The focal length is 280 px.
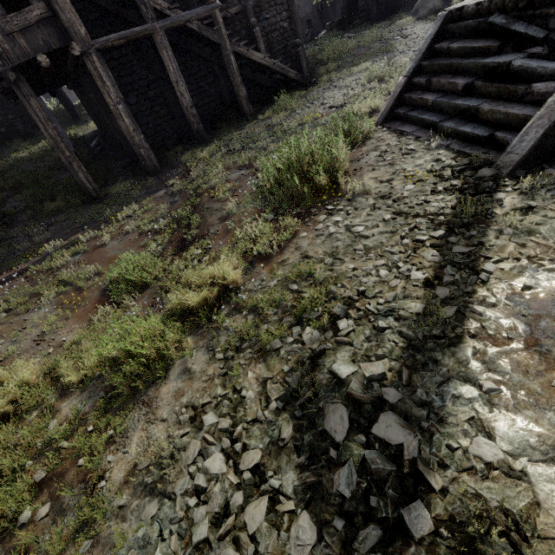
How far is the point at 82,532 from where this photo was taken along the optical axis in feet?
7.00

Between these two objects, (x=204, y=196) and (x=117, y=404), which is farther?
(x=204, y=196)

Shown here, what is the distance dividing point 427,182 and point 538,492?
381 centimetres

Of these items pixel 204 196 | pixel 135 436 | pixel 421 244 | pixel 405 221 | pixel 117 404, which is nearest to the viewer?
pixel 135 436

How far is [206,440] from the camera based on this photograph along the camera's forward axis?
2330 millimetres

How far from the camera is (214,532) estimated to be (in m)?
1.88

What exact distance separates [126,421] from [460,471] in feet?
9.42

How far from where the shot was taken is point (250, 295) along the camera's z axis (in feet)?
11.7

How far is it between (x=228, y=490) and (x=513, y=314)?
267 cm

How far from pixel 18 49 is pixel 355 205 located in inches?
428

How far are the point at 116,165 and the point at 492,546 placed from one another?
15.7 meters

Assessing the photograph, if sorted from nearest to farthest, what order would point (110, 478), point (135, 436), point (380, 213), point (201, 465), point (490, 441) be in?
point (490, 441) → point (201, 465) → point (110, 478) → point (135, 436) → point (380, 213)

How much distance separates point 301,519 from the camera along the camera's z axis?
1782 mm

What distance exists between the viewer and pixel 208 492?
6.72ft

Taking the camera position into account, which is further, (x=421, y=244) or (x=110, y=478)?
(x=421, y=244)

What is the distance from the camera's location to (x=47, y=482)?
2561 millimetres

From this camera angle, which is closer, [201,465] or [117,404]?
[201,465]

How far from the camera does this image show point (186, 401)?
2707 mm

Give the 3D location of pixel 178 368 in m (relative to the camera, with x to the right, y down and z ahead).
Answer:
(-1.09, 1.01, 3.06)

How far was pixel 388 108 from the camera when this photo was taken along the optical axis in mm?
6383

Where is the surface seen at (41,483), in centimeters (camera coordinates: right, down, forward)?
(-219, 191, 258)

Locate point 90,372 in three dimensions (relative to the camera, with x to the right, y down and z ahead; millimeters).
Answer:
(-2349, 1194, 3488)

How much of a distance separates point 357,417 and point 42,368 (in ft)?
14.3
